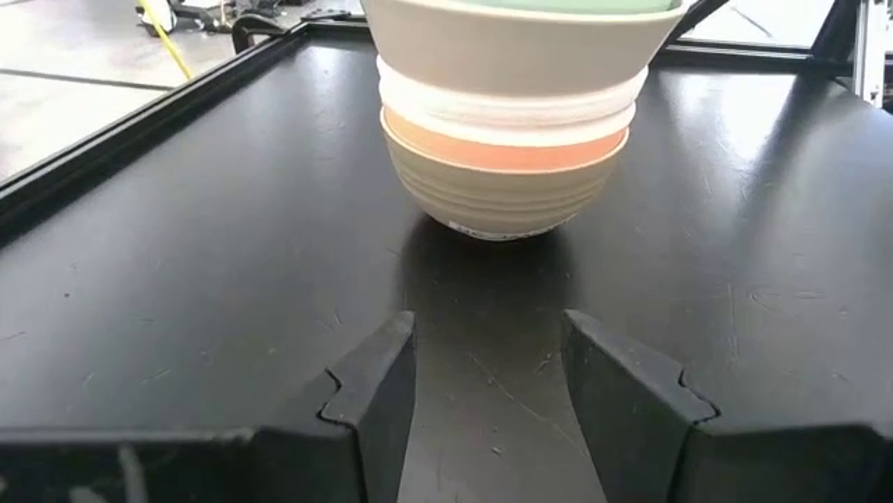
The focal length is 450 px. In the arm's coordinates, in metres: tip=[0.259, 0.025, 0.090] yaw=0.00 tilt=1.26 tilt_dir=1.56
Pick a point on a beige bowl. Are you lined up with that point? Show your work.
Beige bowl: at (497, 204)
Spot straight below the gripper: below the image
Gap right in the image ≈ 0.016 m
Gap up in the image ≈ 0.136 m
Image right, in the arm's axes = (cos(yaw), sin(yaw)) = (cos(0.00), sin(0.00)) = (1.000, 0.000)
Image up, in the arm's axes = (-sin(yaw), cos(yaw)) = (0.000, 1.000)
Move = gap right * image right + gap up * image up = 0.016 * (1.000, 0.000) + 0.136 * (0.000, 1.000) = (0.016, 0.136) m
New position = tip + move = (0.259, 0.025) + (0.016, 0.136) = (0.275, 0.161) m
Distance to move = sqrt(0.016^2 + 0.136^2) = 0.137 m
Lined up (within 0.02 m)? 0.137 >= 0.02, so no
